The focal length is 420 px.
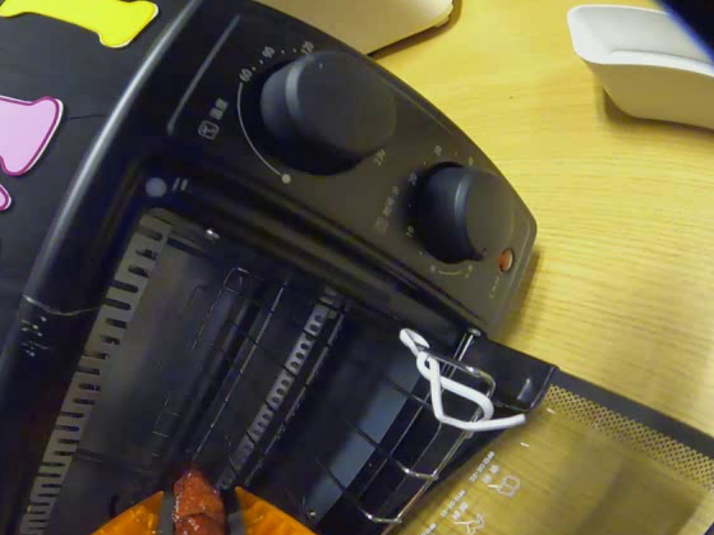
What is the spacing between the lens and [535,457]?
0.155 m

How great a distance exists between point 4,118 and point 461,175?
2.204 feet

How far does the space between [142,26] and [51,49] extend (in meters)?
0.167

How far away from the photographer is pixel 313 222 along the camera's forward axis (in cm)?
10.9

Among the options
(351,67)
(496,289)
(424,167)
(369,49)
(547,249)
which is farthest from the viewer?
(369,49)

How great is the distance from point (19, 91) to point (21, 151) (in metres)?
0.130

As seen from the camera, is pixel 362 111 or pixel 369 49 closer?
pixel 362 111

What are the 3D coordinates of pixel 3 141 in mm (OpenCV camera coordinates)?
(-495, -253, 440)

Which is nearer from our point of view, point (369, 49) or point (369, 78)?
point (369, 78)

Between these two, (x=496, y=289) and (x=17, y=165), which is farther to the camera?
(x=17, y=165)

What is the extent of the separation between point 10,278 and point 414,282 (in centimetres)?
59.9

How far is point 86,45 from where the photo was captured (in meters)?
0.514

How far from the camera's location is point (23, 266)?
0.464 meters

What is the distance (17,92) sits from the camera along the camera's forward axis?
0.448 meters

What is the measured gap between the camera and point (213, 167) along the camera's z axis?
3.57 inches

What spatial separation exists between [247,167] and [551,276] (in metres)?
0.166

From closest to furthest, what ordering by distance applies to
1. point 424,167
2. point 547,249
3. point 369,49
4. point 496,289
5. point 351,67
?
point 351,67, point 424,167, point 496,289, point 547,249, point 369,49

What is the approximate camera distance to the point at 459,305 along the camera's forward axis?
0.496ft

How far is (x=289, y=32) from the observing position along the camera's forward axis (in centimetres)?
10.1

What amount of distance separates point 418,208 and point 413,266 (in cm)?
2.0

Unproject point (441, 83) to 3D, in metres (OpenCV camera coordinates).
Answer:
(0.095, -0.192, 0.350)

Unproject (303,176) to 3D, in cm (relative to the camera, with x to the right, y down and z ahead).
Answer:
(-1.2, -2.6, 10.5)

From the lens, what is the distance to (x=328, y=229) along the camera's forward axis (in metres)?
0.111
